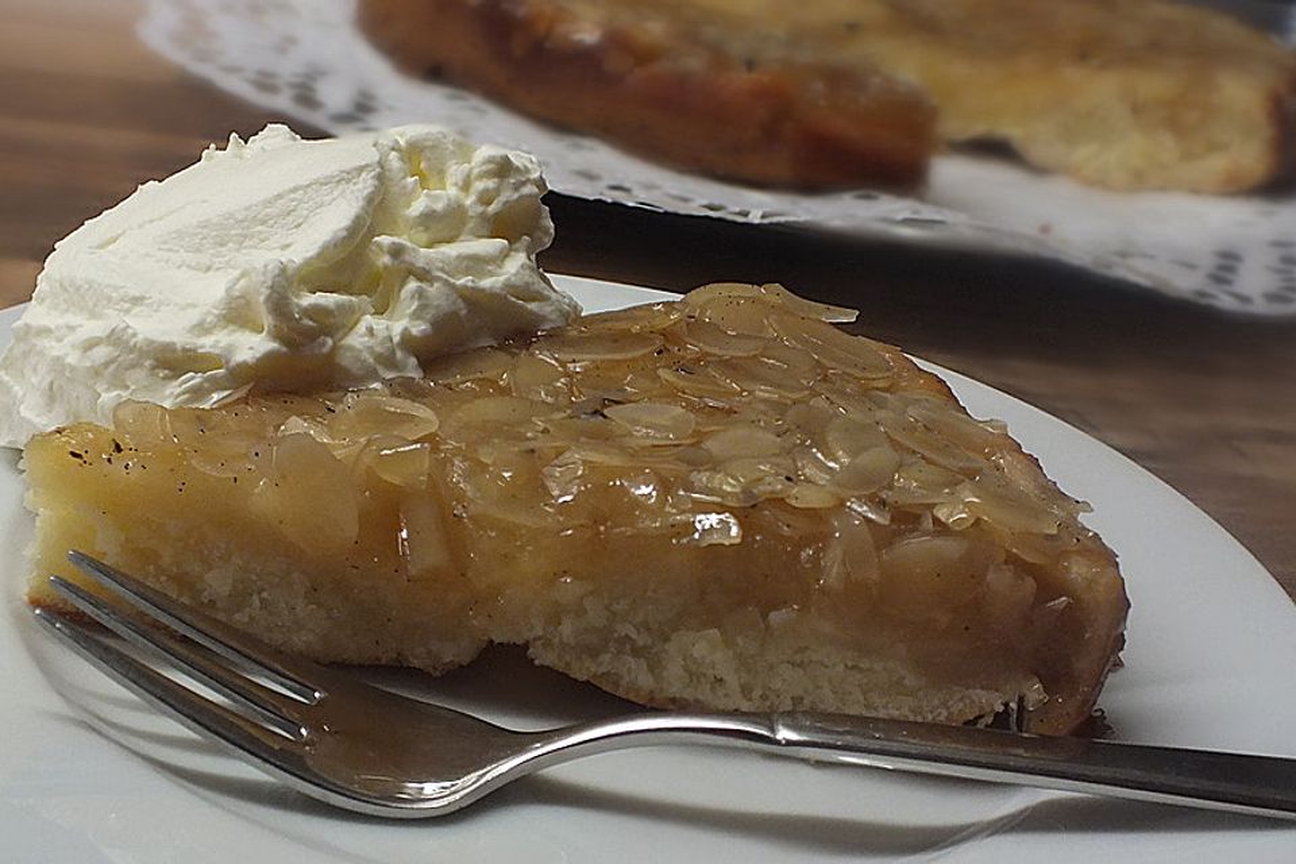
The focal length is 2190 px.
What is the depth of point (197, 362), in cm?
24.4
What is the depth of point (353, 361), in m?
0.25
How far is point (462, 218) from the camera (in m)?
0.27
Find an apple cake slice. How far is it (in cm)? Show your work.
Position in the image: (624, 520)
Opposite edges: (24, 463), (1110, 552)
Span in the image = √((1110 − 24)² + (552 − 463)²) = 1090 px
True span ≈ 11.7 cm
Distance from the camera = focal length × true span ÷ span in the image = 2190 × 11.7 ÷ 1090 = 23.5 cm
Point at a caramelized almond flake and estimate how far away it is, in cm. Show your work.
Position in the image: (601, 346)
Opposite edges: (544, 347), (662, 343)
Span in the image = √((662 − 544)² + (347 − 343)²) = 118 px
True span ≈ 1.4 cm
Distance from the camera = focal length × true span ÷ span in the image = 2190 × 1.4 ÷ 118 = 26.0 cm
